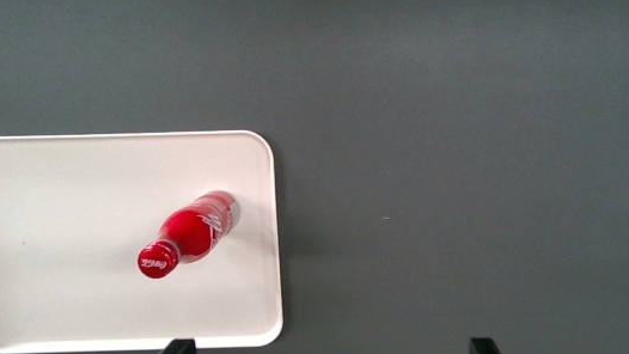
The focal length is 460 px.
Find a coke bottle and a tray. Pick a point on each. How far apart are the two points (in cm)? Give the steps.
Coke bottle: at (185, 239), depth ≈ 41.5 cm
Tray: at (53, 201), depth ≈ 54.2 cm
Gap in the image plane ≈ 20.9 cm
Depth gap = 54.2 - 41.5 = 12.7 cm
Straight-line distance = √(gap in the image plane² + depth gap²) = √(20.9² + 12.7²) = 24.5 cm
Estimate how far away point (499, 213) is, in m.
0.565
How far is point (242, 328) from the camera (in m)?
0.576
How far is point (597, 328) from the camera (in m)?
0.594
